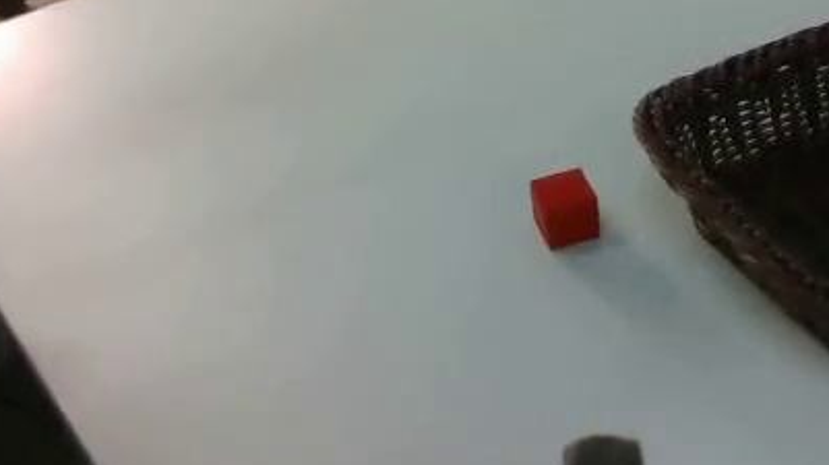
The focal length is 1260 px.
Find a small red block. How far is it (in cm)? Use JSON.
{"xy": [563, 199], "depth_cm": 66.0}
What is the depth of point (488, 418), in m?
0.580
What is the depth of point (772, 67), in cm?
67.9
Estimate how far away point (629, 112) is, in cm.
76.8
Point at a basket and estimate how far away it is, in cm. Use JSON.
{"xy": [788, 141], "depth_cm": 70.3}
